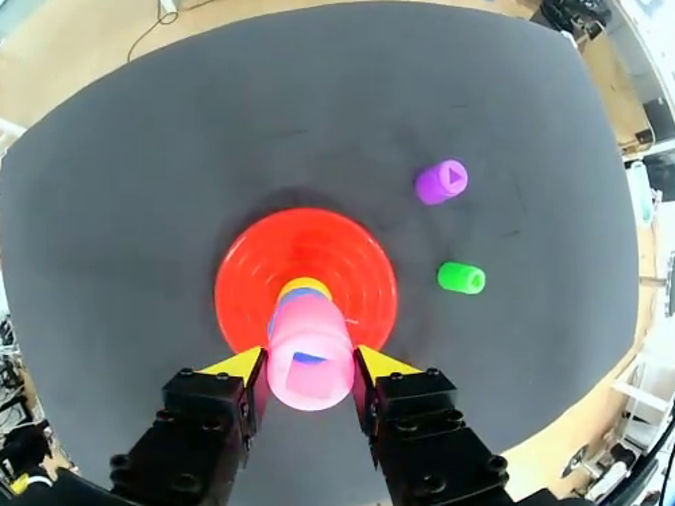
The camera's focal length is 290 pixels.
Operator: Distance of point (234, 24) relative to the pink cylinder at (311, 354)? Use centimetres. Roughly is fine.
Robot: 37 centimetres
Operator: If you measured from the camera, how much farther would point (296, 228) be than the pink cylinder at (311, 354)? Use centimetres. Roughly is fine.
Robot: 15 centimetres
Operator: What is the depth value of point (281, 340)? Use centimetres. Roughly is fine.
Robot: 10 centimetres
